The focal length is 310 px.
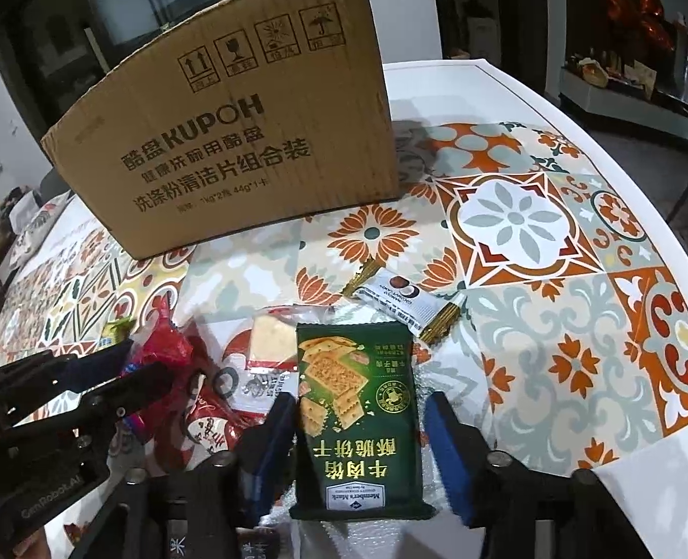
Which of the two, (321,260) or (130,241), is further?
(130,241)

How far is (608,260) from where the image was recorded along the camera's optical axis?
0.138m

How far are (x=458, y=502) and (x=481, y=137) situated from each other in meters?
0.273

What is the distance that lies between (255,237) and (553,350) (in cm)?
19.5

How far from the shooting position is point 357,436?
4.14 inches

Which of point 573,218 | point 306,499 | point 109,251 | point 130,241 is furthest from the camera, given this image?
point 109,251

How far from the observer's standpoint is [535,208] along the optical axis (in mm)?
174

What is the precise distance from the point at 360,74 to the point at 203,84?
0.080 metres

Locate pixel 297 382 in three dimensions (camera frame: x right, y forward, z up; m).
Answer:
(-0.021, 0.132, -0.045)

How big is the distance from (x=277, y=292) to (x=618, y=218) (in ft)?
0.778

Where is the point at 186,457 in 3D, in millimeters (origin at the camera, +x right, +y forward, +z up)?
(-83, 127, -89)

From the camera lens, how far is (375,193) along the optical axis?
0.647ft

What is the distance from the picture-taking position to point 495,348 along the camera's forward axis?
128 millimetres

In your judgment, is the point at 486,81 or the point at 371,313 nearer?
the point at 371,313

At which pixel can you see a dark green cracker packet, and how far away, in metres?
(359, 402), 0.114 metres

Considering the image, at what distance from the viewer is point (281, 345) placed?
0.477 ft

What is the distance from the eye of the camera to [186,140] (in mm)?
154

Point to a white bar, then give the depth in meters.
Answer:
(402,300), 0.143 meters

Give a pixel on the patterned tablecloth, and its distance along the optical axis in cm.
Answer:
(534, 229), 16.4 cm

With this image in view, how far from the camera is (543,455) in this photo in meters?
0.093
